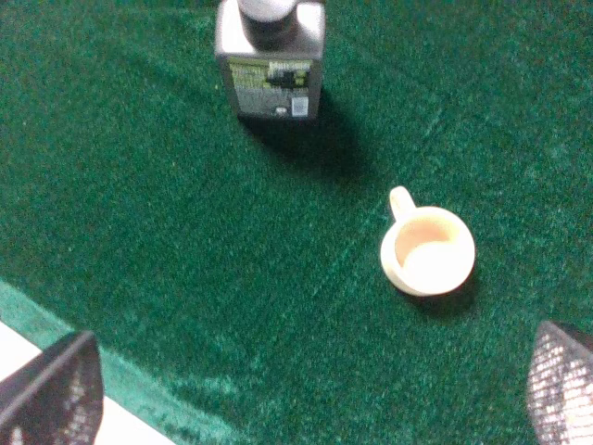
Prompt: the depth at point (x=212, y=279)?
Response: 16 inches

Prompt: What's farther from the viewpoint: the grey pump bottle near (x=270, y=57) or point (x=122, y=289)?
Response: point (x=122, y=289)

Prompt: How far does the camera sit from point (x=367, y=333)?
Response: 15 inches

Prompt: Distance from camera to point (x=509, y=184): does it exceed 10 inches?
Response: yes

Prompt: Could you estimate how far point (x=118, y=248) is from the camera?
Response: 16 inches

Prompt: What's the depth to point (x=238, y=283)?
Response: 16 inches

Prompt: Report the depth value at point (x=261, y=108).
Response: 16 inches

